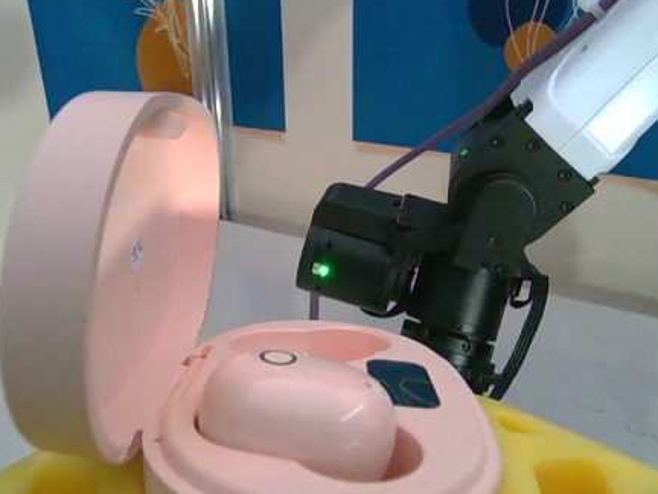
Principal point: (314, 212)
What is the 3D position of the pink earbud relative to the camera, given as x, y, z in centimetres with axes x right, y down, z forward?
[0.0, 2.0, 6.0]
